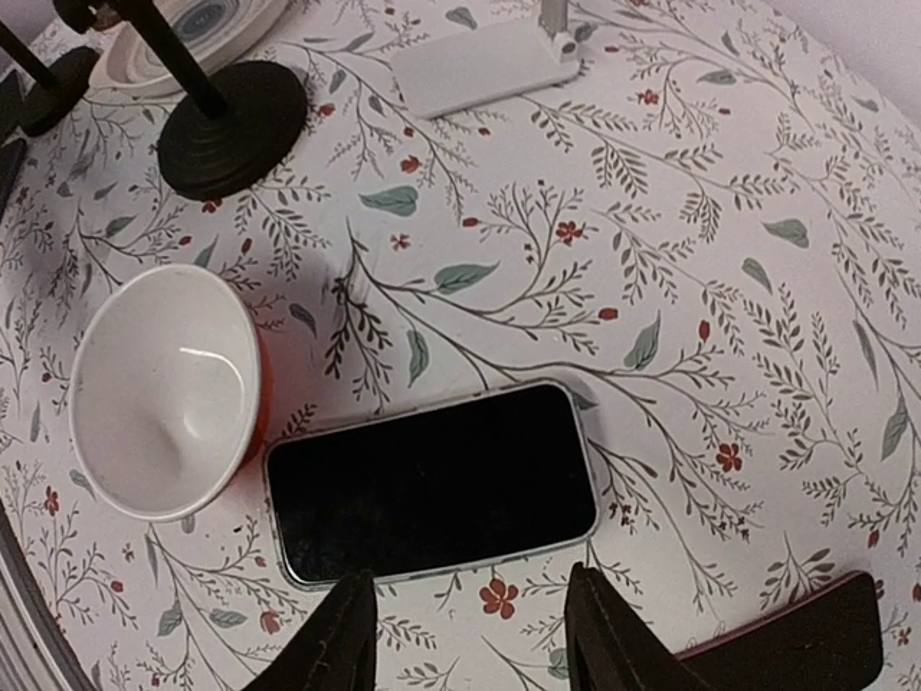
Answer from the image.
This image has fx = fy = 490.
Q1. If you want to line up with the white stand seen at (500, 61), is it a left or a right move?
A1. Right.

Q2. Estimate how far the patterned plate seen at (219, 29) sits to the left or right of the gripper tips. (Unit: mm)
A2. 200 mm to the left.

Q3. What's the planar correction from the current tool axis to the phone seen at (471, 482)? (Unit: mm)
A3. 3 mm to the right and 55 mm down.

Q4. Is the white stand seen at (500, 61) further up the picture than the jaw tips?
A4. Yes.

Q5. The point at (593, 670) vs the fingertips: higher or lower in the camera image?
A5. Lower.

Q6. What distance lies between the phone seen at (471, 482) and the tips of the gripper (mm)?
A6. 113 mm.

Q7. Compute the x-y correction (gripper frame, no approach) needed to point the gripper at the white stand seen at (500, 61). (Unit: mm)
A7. 24 mm to the right and 131 mm up.

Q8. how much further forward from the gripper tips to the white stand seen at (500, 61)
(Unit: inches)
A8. 10.2 in.

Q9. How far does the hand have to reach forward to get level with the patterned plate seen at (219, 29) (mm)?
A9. 332 mm.

